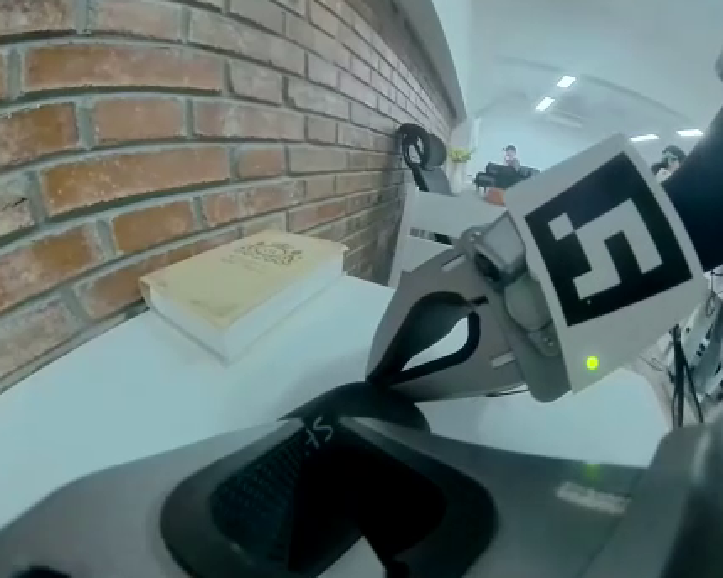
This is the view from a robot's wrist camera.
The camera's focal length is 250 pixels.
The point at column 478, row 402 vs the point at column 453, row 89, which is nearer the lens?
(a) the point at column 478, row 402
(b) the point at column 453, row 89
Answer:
a
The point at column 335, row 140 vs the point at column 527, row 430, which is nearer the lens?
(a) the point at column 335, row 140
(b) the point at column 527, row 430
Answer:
b
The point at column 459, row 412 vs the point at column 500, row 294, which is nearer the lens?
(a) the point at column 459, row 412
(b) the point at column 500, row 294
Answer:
b
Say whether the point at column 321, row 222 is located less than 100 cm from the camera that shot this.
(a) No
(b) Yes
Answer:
b
